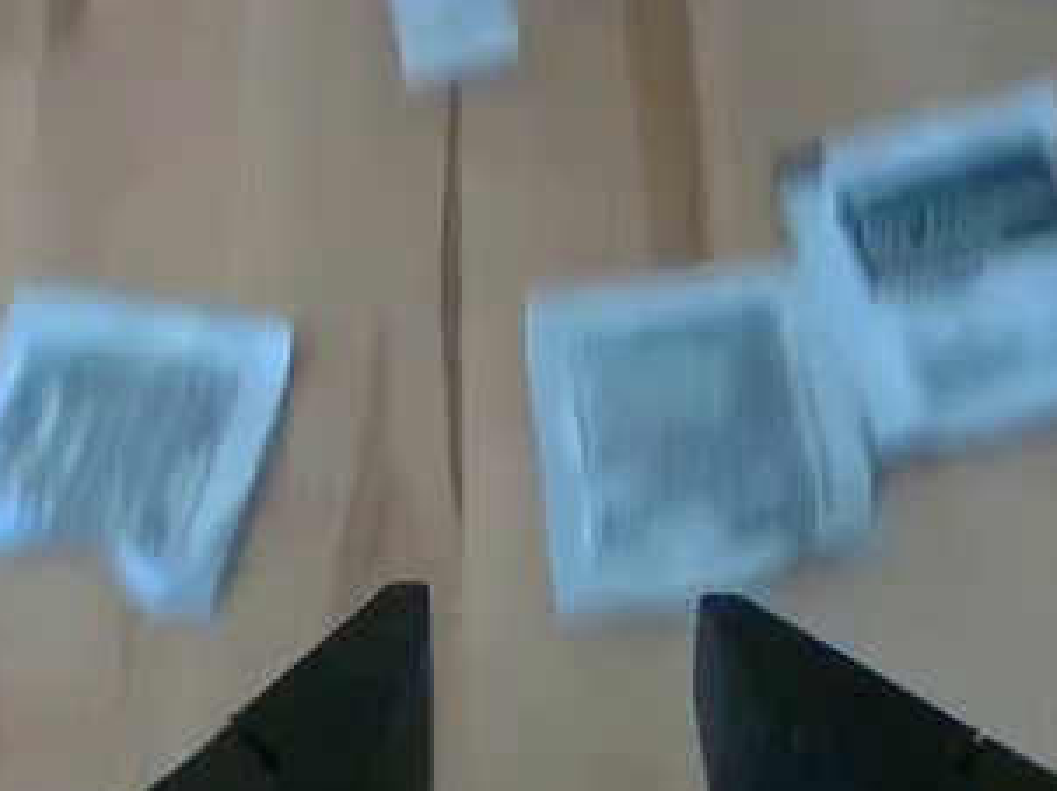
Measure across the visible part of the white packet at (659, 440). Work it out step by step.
Physical size ≈ 5.0 cm
Edges: (543, 456), (859, 415)
Size in pixels = sqrt((859 - 543)^2 + (456 - 415)^2) = 319 px
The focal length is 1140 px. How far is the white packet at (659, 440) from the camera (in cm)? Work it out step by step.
Distance from the camera = focal length * physical size / size in pixels = 1140 * 5.0 / 319 = 17.9 cm
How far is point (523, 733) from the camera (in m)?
0.17
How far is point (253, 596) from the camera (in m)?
0.19
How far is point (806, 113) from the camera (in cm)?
19.9
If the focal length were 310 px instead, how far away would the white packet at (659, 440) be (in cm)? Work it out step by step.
Distance from the camera = focal length * physical size / size in pixels = 310 * 5.0 / 319 = 4.9 cm
